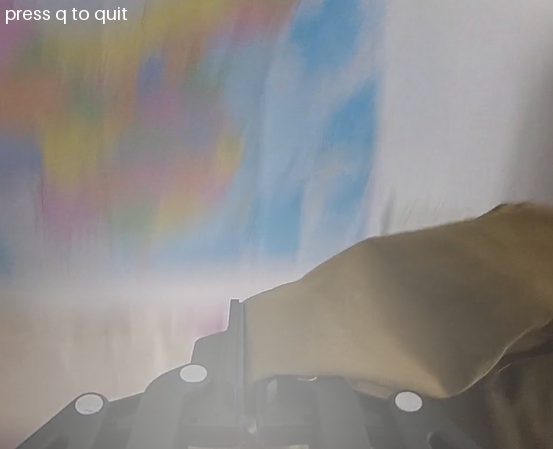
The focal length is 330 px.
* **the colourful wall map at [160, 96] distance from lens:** 46 centimetres.
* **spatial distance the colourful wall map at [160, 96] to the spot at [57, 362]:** 44 centimetres.
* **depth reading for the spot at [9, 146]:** 41 centimetres.
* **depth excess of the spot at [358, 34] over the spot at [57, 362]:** 11 centimetres.
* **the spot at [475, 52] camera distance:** 57 centimetres.
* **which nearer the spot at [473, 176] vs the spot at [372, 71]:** The spot at [372, 71].
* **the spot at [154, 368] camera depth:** 42 centimetres.
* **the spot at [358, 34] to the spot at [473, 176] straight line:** 42 centimetres.
